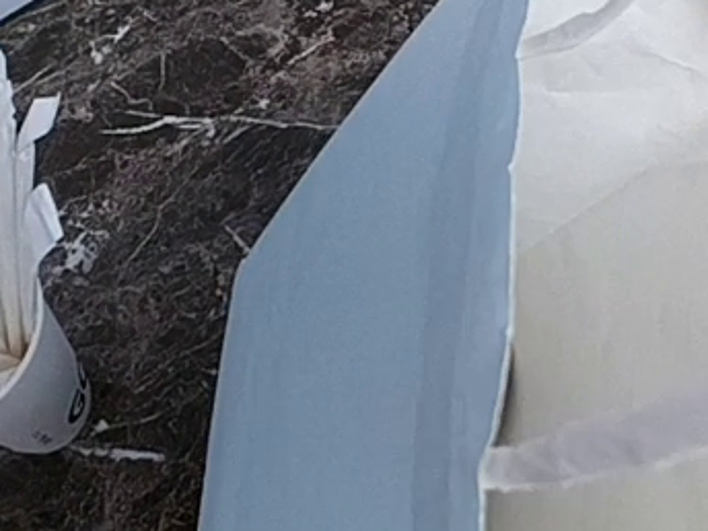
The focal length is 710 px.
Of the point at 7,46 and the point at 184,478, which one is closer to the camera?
the point at 184,478

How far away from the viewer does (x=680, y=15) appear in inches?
6.82

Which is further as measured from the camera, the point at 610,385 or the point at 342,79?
the point at 342,79

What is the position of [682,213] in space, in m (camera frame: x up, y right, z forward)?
(0.018, 0.106, 0.213)

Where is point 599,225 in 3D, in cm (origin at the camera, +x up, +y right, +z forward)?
(1.5, 8.4, 23.3)

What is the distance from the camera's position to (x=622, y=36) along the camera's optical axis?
181 mm

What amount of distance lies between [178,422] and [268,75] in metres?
0.251

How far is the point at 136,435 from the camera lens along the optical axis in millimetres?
368

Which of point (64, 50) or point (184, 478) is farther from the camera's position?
point (64, 50)

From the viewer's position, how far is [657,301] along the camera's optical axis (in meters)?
0.216

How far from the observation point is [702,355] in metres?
0.195

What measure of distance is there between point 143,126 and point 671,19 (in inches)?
14.70

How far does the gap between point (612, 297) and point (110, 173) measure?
33.9 cm

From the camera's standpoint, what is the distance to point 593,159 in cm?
21.9

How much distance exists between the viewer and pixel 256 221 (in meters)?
0.432

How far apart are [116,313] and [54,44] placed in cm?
24.6

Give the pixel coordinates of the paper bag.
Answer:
(355, 396)

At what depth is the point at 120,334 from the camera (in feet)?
1.298
